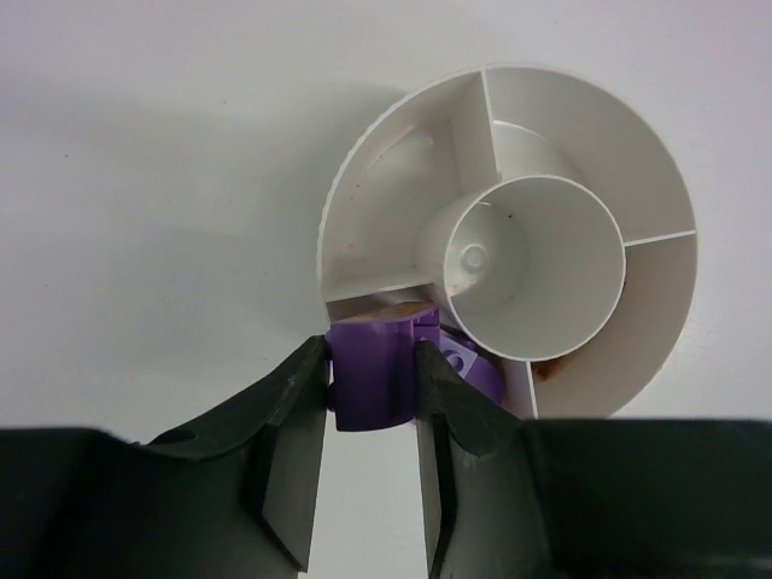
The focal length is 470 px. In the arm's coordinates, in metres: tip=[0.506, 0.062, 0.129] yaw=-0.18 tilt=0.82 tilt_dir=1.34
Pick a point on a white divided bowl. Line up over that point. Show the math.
White divided bowl: pixel (480, 129)
Going straight down, the gripper lands at: (370, 347)
Gap right in the image ≈ 0.044 m
Gap up in the image ≈ 0.080 m
Image right, in the arm's axes = (cos(yaw), sin(yaw)) = (cos(-0.18), sin(-0.18)) = (0.984, -0.179)
Image up, in the arm's axes = (-sin(yaw), cos(yaw)) = (0.179, 0.984)
Move = gap right × image right + gap up × image up = 0.044 × (0.984, -0.179) + 0.080 × (0.179, 0.984) = (0.058, 0.071) m
Target = tip + move = (0.506, 0.062) + (0.058, 0.071) = (0.564, 0.133) m
Length of the move = √(0.058² + 0.071²) = 0.092 m
Lined up before moving (within 0.02 m)? 0.092 ≥ 0.02, so no
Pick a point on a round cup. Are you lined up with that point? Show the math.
Round cup: pixel (521, 258)
Going straight down, the gripper lands at: (370, 347)
Gap right in the image ≈ 0.079 m
Gap up in the image ≈ 0.030 m
Image right, in the arm's axes = (cos(yaw), sin(yaw)) = (cos(-0.18), sin(-0.18)) = (0.984, -0.179)
Image up, in the arm's axes = (-sin(yaw), cos(yaw)) = (0.179, 0.984)
Move = gap right × image right + gap up × image up = 0.079 × (0.984, -0.179) + 0.030 × (0.179, 0.984) = (0.083, 0.015) m
Target = tip + move = (0.506, 0.062) + (0.083, 0.015) = (0.589, 0.077) m
Length of the move = √(0.083² + 0.015²) = 0.084 m
Lined up (within 0.02 m)? 0.084 ≥ 0.02, so no
